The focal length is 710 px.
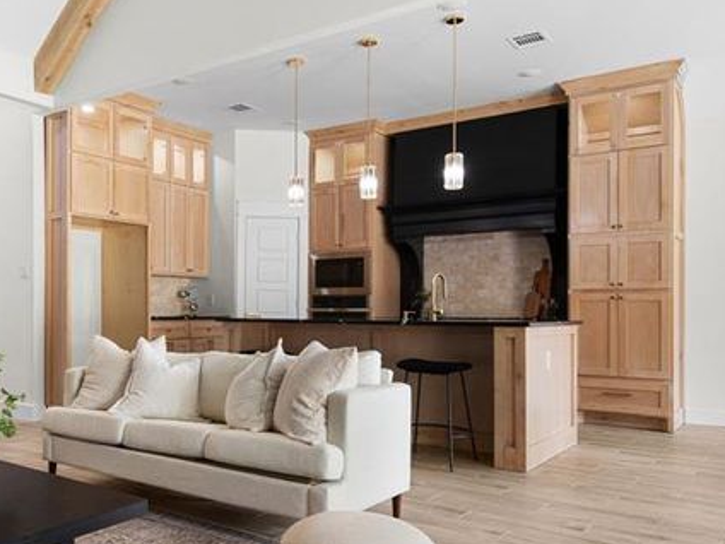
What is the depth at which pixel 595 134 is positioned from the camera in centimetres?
696

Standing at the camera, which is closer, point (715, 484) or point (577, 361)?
point (715, 484)

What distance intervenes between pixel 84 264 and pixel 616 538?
5643mm

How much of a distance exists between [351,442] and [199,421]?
1.09 metres

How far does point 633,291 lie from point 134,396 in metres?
4.53

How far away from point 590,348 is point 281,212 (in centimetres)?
361

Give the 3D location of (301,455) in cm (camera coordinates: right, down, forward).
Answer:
(-27, 81, 304)

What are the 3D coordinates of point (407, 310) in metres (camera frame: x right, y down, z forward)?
(0.44, 0.43, 7.87)

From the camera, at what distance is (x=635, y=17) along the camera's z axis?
18.1ft

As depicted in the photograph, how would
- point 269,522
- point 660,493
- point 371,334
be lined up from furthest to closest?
point 371,334 > point 660,493 > point 269,522

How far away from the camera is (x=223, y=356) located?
399 cm

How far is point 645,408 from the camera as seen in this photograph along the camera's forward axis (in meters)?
6.49

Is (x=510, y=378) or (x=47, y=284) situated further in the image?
(x=47, y=284)

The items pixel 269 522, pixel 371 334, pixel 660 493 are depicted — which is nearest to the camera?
pixel 269 522

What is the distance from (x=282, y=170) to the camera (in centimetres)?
843

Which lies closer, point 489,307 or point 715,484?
point 715,484

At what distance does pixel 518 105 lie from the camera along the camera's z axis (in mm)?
7261

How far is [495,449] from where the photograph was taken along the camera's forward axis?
4.92 meters

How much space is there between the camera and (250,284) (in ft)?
26.8

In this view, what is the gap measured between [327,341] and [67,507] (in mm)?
3661

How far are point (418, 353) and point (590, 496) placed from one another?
5.68 ft

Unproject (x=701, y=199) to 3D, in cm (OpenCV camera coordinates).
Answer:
(297, -63, 713)

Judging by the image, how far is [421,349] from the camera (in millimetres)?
5582
